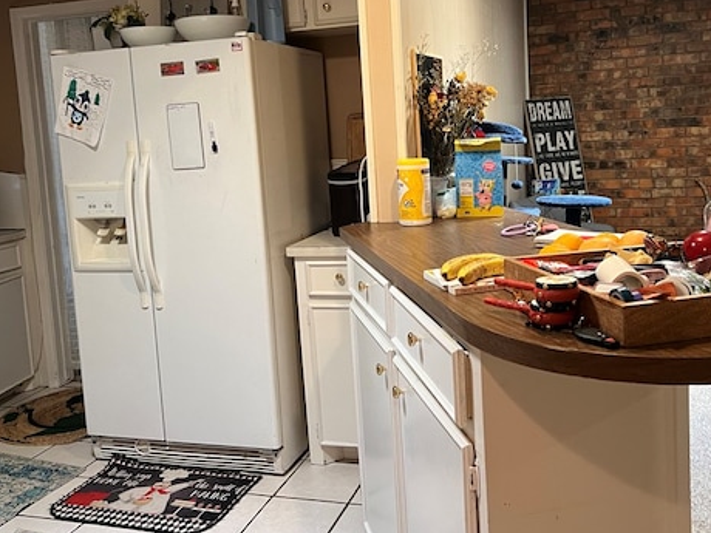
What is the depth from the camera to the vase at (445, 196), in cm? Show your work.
Opposite edges: (442, 176), (445, 219)
Real span across the line of sight ≈ 14.0 cm
Span in pixels = sqrt((445 - 442)^2 + (219 - 176)^2) = 43 px
Focal length ≈ 730 px
Distance = focal length * real span / span in pixels = 730 * 14.0 / 43 = 237.7 cm
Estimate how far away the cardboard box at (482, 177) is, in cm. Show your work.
Opposite edges: (477, 138), (481, 218)
Real span across the line of sight ≈ 26.0 cm
Span in pixels = sqrt((481 - 477)^2 + (218 - 138)^2) = 80 px
Distance = focal length * real span / span in pixels = 730 * 26.0 / 80 = 237.2 cm
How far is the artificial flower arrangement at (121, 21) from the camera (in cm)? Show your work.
Opposite edges: (90, 28), (140, 8)
Real span across the line of sight ≈ 22.2 cm
Span in pixels = sqrt((140 - 90)^2 + (28 - 8)^2) = 54 px
Distance = focal length * real span / span in pixels = 730 * 22.2 / 54 = 300.1 cm
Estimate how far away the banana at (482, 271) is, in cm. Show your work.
Opposite edges: (455, 275), (504, 260)
Real span across the line of sight ≈ 9.7 cm
Span in pixels = sqrt((504 - 455)^2 + (275 - 260)^2) = 51 px
Distance = focal length * real span / span in pixels = 730 * 9.7 / 51 = 138.8 cm
